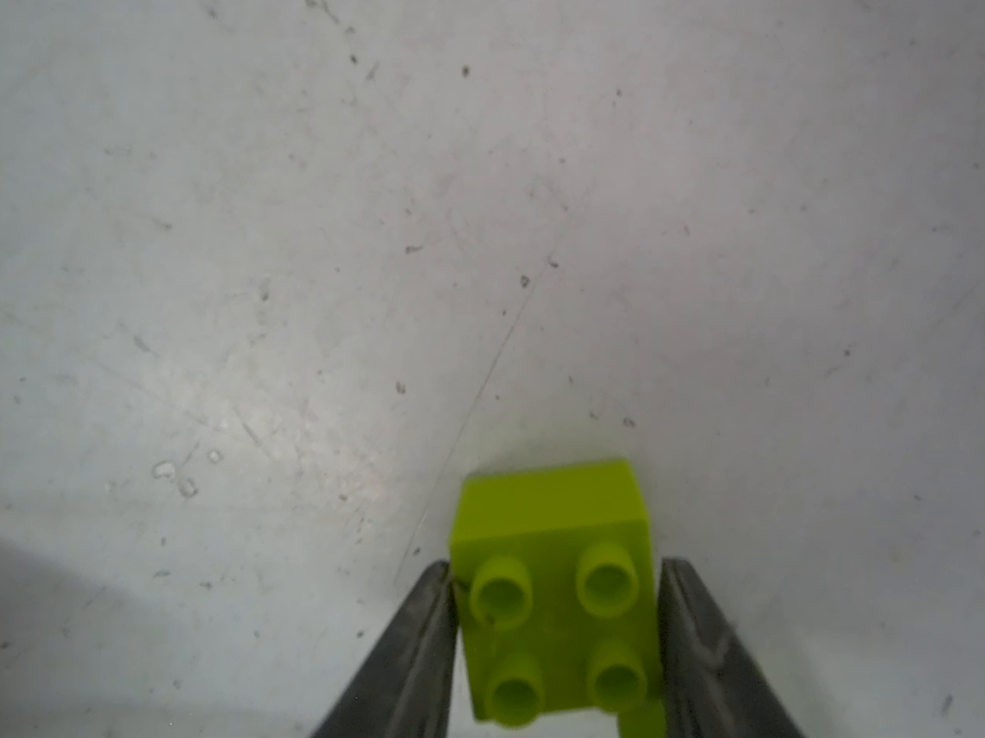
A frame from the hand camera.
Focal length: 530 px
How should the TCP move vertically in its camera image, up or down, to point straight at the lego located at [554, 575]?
up
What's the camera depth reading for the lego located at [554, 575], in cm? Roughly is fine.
8 centimetres
